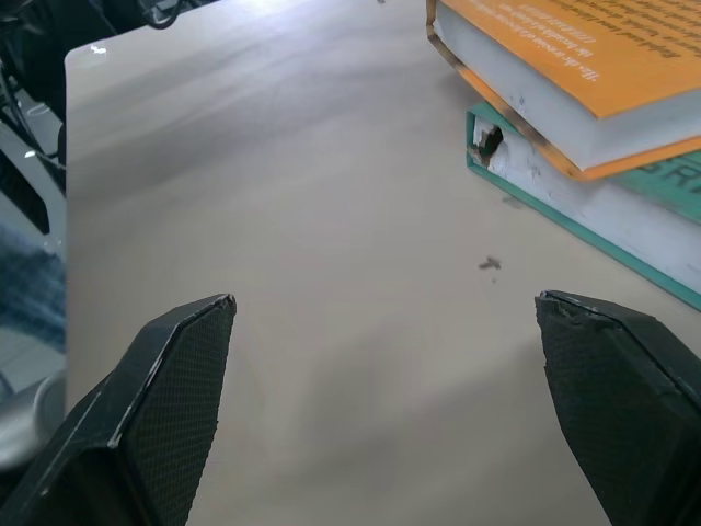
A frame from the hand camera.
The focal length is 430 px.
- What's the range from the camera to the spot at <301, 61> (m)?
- 0.359 meters
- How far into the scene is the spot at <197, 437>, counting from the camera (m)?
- 0.076 meters
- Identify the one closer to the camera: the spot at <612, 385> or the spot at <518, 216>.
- The spot at <612, 385>
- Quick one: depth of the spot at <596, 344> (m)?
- 0.075 meters
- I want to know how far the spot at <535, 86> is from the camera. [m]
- 0.167 meters
